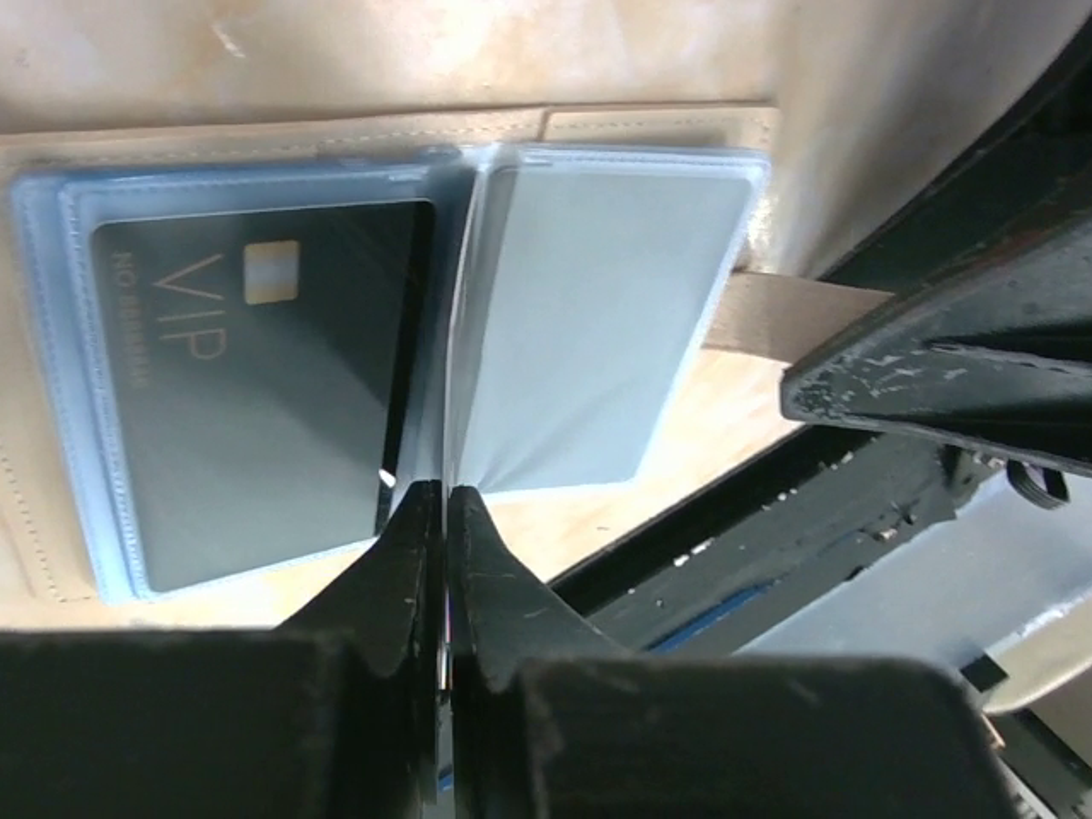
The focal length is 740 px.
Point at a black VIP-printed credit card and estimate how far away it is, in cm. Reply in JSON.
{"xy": [256, 302], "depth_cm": 13.1}
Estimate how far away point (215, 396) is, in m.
0.140
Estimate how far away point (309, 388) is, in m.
0.147
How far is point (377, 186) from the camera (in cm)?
12.7
